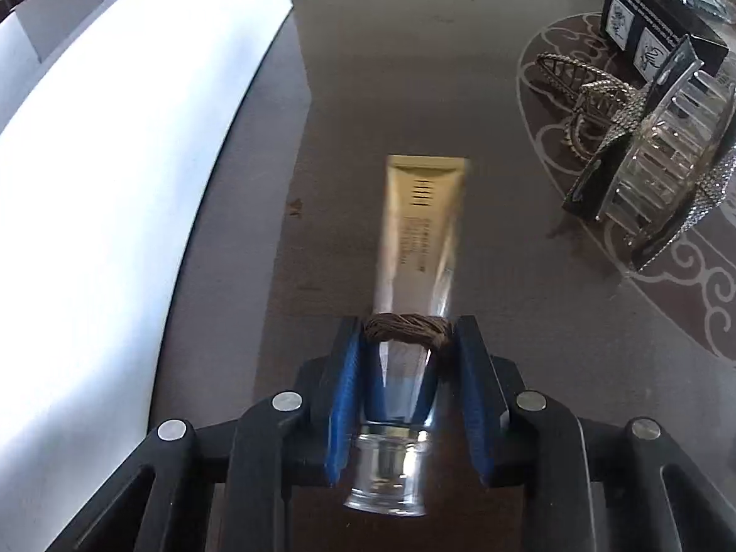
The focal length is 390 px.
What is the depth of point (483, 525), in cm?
9.7
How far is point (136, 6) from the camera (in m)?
0.095
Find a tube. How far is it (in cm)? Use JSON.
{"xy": [405, 342], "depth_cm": 10.8}
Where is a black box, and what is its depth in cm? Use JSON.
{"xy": [645, 19], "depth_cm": 18.4}
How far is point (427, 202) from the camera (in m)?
0.140
